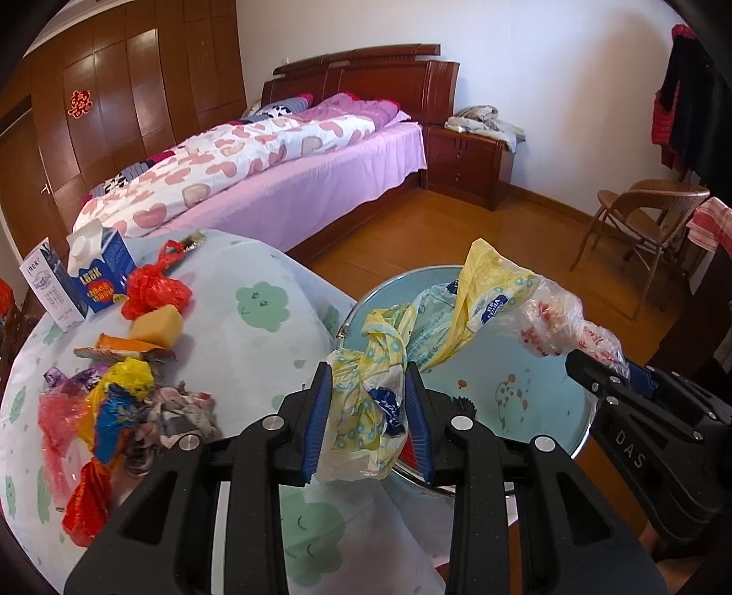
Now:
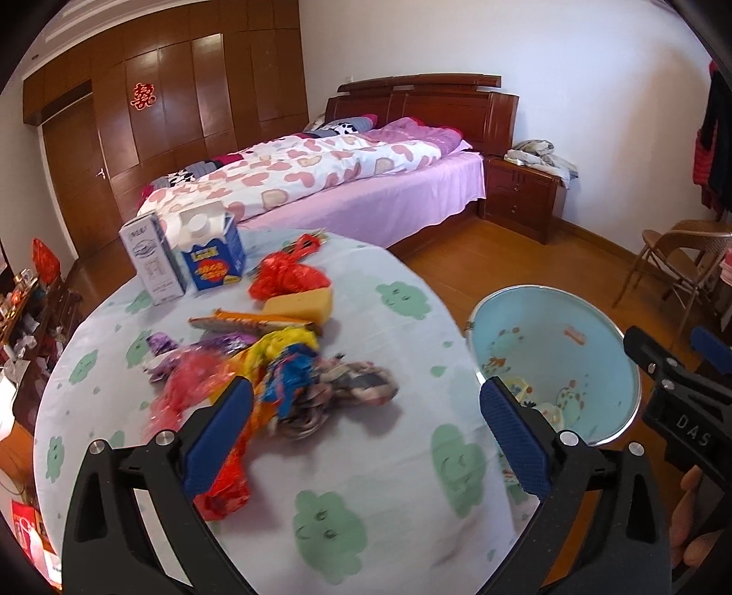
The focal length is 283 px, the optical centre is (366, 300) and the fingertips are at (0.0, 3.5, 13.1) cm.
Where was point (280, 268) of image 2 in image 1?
[140, 285]
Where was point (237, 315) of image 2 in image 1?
[112, 339]
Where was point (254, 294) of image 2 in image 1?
[125, 315]
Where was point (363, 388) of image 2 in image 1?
[169, 435]
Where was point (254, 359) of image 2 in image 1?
[99, 396]
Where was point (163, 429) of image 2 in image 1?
[48, 469]
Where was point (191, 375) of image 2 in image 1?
[50, 419]
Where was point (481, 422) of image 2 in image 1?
[331, 474]
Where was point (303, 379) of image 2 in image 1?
[118, 422]
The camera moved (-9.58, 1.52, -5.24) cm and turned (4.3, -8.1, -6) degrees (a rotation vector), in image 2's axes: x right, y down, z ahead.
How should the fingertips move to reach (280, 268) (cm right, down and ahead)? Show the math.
In image 1: (140, 285)
Lens distortion: too large to triangulate
Depth by eye ≈ 30.0 cm
Right of the camera ≈ -9.5 cm
Down from the camera ≈ -3.5 cm
From the fingertips = (right, down, depth) − fingertips = (-9.5, -3.5, 30.0) − (0.0, 3.5, 13.1) = (-9.5, -7.0, 16.9) cm
Between the fingers? no
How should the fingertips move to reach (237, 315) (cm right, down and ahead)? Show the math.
In image 1: (112, 339)
Lens distortion: too large to triangulate
Depth by eye ≈ 28.7 cm
Right of the camera ≈ -14.1 cm
Down from the camera ≈ 1.6 cm
From the fingertips = (right, down, depth) − fingertips = (-14.1, 1.6, 28.7) − (0.0, 3.5, 13.1) = (-14.1, -1.9, 15.6) cm
Between the fingers? no
